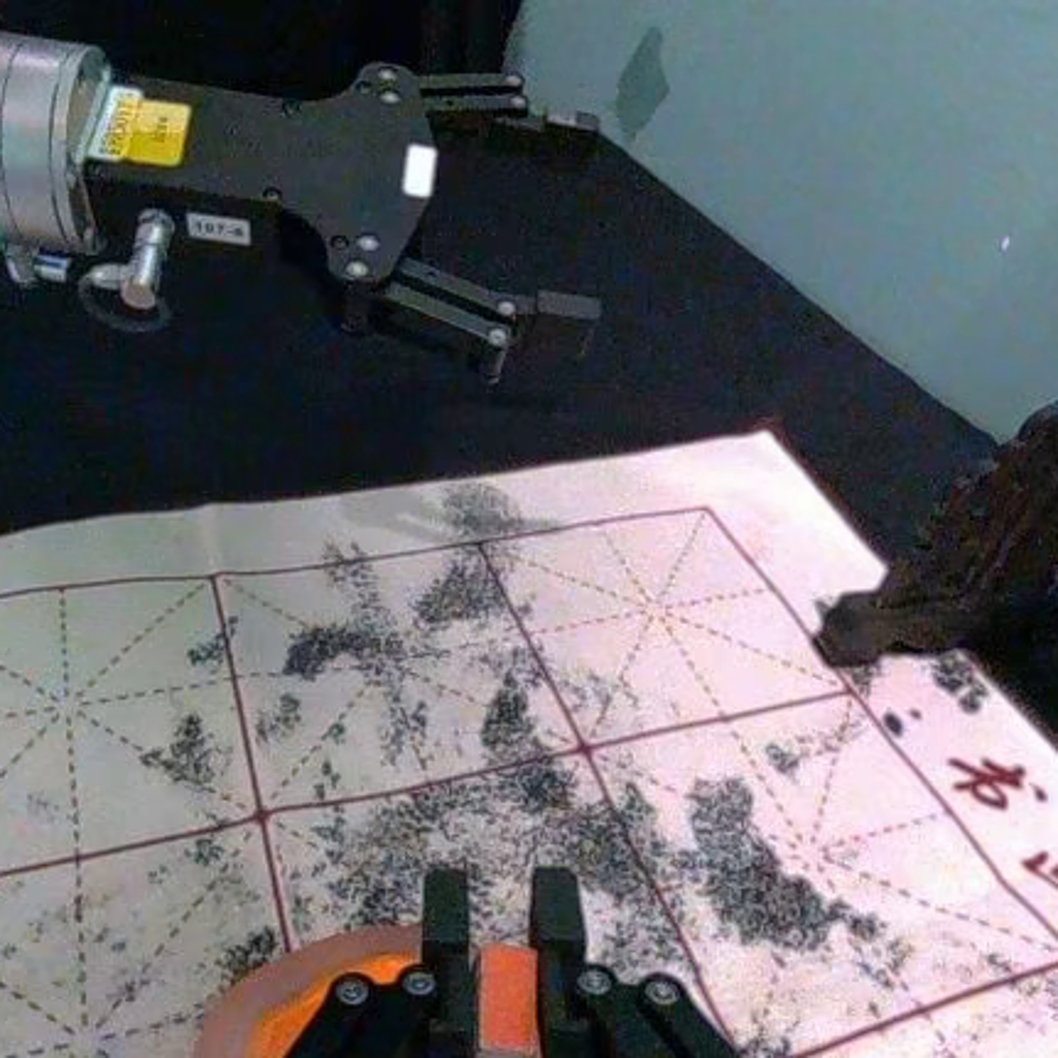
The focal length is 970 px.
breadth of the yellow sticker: 23 millimetres.
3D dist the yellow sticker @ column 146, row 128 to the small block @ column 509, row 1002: 247 millimetres.
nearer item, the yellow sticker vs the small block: The small block.
